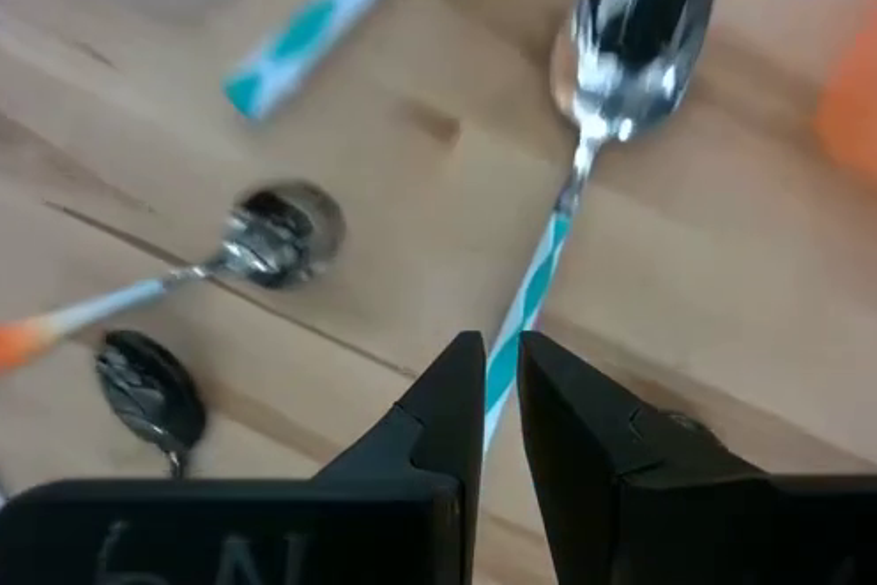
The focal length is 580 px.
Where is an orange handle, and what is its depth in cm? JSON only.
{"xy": [160, 285], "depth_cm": 20.3}
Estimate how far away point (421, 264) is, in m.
0.20
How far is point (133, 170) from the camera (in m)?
0.20
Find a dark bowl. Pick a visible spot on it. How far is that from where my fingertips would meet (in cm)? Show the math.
Where the fingertips would meet: pixel (512, 360), depth ≈ 10.9 cm
Dark bowl: pixel (151, 389), depth ≈ 19.2 cm
Forward = object depth − fingertip depth = 19.2 − 10.9 = 8.3 cm
Right of the fingertips ≈ -11.3 cm
Down from the fingertips ≈ 2.4 cm
Distance = √(forward² + right² + down²) = √(8.3² + (-11.3)² + 2.4²) = 14.2 cm
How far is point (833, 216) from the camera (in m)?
0.18
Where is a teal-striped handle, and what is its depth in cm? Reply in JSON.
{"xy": [526, 310], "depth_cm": 19.2}
